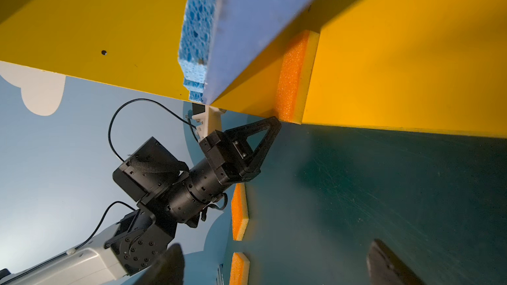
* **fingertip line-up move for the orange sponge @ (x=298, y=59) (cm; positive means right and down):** 4.2, -3.1
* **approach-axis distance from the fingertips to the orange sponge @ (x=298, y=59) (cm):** 24.5
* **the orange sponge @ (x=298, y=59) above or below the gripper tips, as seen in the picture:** above
